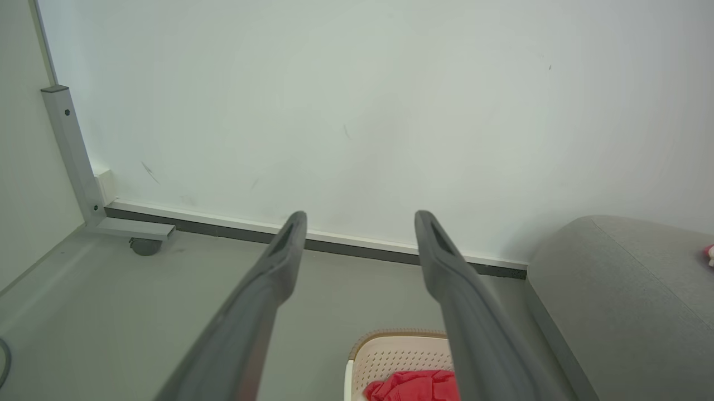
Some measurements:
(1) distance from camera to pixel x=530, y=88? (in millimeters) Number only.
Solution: 568
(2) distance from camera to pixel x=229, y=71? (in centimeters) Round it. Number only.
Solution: 54
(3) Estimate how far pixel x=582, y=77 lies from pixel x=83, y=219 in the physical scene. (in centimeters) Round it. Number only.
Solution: 110
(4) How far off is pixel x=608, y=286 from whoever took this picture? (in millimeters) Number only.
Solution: 486
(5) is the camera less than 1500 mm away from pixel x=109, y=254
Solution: yes
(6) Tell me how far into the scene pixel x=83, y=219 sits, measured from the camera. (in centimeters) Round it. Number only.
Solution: 56
